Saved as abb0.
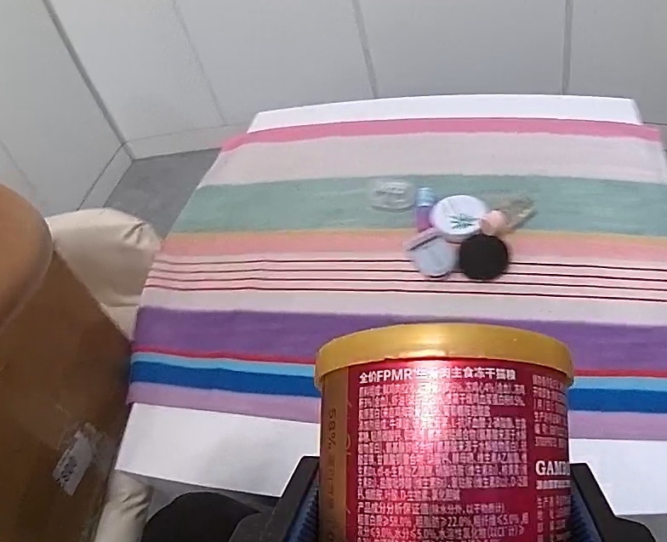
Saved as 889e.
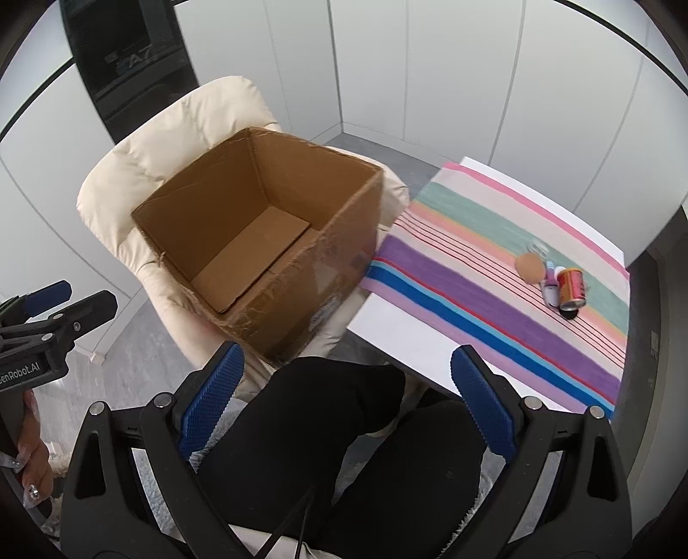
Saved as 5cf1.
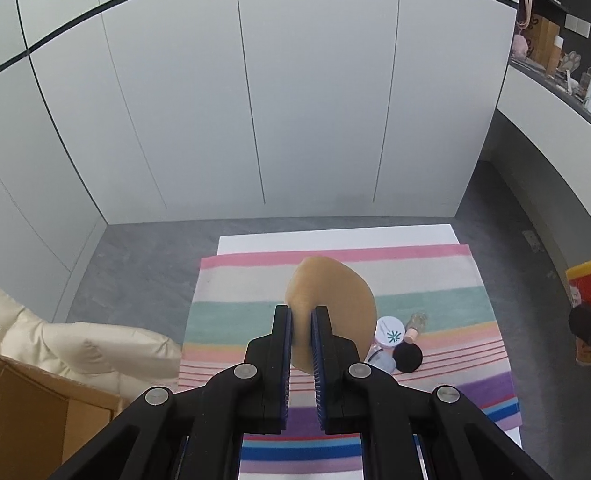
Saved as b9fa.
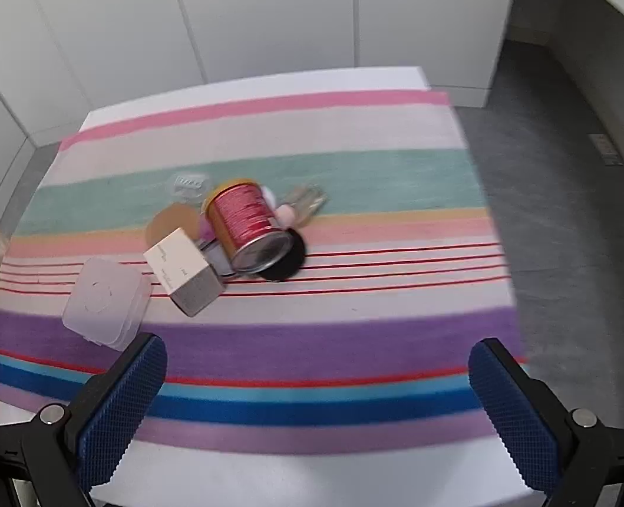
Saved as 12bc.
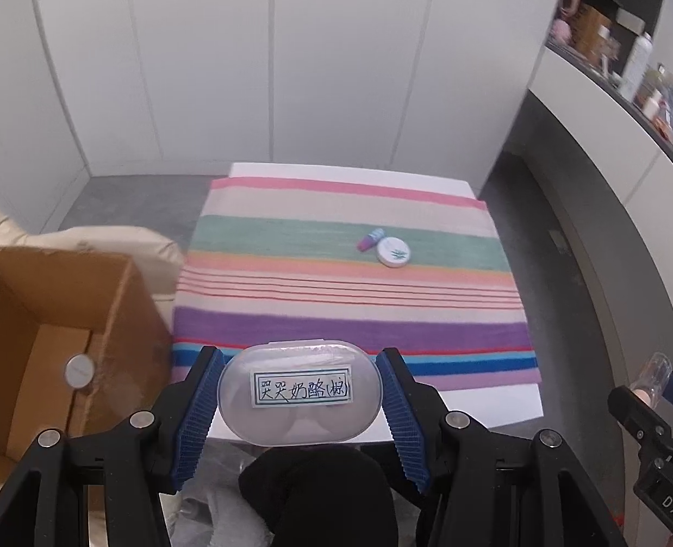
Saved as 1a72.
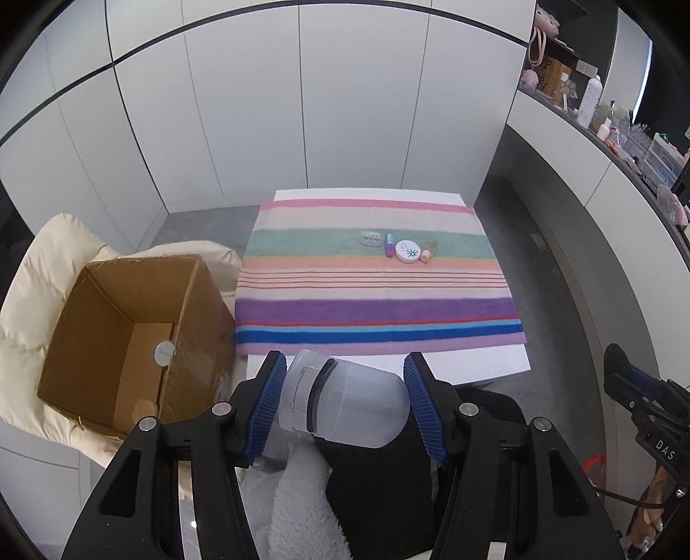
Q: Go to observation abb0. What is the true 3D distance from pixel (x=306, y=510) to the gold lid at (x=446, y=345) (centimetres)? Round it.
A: Looks like 4 cm.
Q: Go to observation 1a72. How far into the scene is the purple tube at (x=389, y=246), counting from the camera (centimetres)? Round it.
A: 57 cm.
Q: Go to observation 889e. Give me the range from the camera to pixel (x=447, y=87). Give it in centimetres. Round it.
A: Estimated at 88 cm.
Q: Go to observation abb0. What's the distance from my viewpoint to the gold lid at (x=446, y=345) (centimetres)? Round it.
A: It's roughly 9 cm from the lens.
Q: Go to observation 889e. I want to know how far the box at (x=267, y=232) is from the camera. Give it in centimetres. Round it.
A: Around 56 cm.
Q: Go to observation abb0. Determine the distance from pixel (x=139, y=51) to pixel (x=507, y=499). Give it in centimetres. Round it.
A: 156 cm or so.
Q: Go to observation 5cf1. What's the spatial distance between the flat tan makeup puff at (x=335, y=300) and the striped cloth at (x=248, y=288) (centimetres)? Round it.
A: About 41 cm apart.
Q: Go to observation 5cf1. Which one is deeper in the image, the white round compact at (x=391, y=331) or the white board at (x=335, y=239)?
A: The white board lies farther out.
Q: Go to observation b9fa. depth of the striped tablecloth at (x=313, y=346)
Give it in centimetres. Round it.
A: The camera is 30 cm from the striped tablecloth at (x=313, y=346).
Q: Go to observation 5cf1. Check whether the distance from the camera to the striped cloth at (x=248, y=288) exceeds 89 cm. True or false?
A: false
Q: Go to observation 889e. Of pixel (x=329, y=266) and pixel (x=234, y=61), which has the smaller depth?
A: Pixel (x=329, y=266) is nearer.
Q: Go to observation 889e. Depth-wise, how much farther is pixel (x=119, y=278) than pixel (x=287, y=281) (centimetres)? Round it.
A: 55 cm behind.
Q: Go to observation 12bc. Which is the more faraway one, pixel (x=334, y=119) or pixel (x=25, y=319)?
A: Pixel (x=334, y=119).
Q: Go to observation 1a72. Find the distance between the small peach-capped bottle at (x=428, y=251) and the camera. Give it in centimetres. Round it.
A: Close to 55 cm.
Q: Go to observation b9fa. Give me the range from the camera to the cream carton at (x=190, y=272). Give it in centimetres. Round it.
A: Maybe 28 cm.
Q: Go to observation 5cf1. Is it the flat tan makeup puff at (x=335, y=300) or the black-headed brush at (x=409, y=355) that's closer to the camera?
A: The flat tan makeup puff.
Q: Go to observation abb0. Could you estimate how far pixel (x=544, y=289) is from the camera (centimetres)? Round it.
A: Maybe 46 cm.
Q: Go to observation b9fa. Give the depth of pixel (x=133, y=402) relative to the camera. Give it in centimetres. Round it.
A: It's about 9 cm away.
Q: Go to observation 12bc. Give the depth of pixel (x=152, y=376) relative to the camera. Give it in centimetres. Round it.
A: It's about 35 cm away.
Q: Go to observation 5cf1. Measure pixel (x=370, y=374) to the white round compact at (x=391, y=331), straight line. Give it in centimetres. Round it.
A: It comes to 42 cm.
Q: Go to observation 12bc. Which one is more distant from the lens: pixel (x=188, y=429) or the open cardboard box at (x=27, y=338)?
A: The open cardboard box at (x=27, y=338) is the more distant one.
